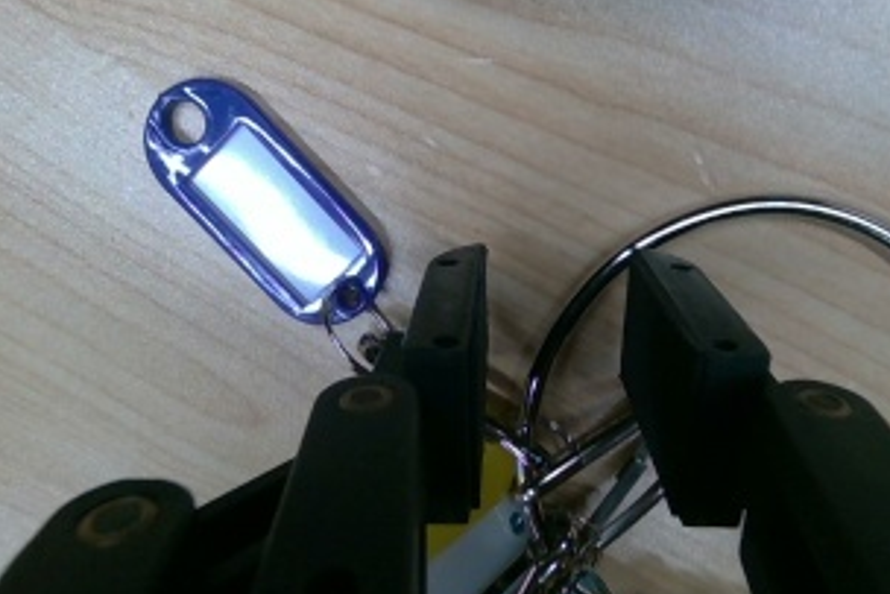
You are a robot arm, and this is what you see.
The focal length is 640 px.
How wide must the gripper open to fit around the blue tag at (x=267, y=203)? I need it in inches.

About 0.8 in, judging by the image.

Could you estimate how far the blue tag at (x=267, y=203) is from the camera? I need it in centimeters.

I'd say 10.5 cm.

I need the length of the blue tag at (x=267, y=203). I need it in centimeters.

I'd say 4.8 cm.

